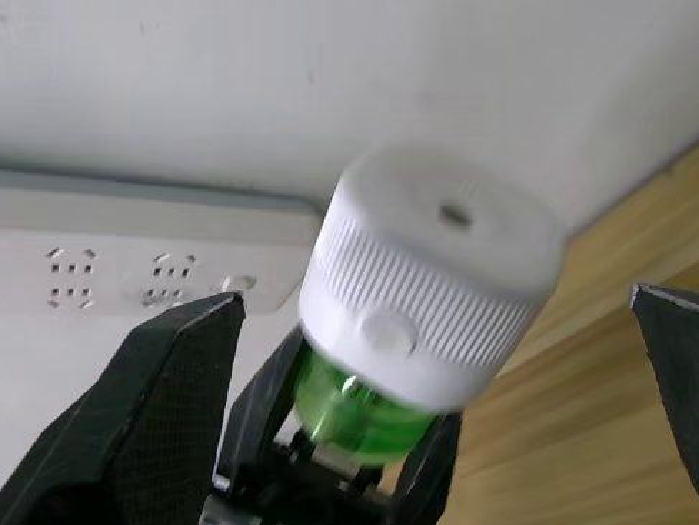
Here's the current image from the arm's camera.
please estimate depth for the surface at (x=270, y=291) 30.4 cm
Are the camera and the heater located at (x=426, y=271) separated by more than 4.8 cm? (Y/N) Y
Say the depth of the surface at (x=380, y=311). 11.6 cm
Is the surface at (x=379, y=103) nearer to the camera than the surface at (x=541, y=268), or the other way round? The surface at (x=541, y=268)
